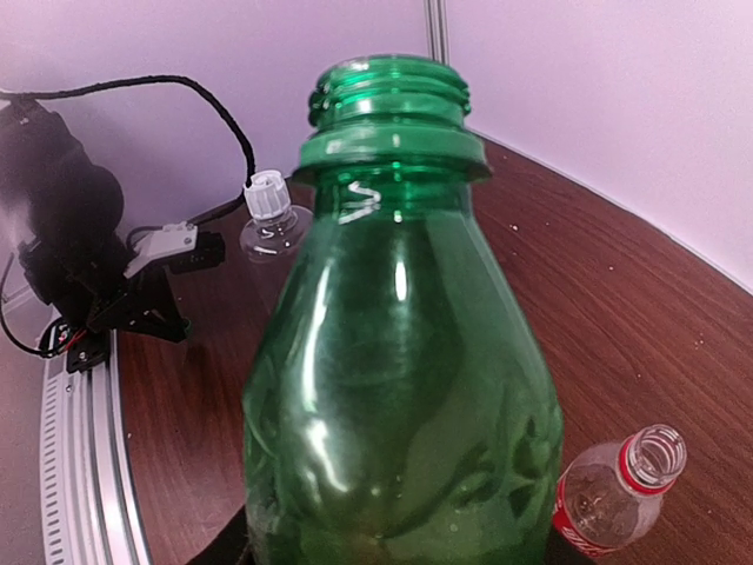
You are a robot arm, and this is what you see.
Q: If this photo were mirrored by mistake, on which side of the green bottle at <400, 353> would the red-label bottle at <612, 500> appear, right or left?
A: Left
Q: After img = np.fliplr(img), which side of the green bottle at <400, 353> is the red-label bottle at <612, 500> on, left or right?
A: Left
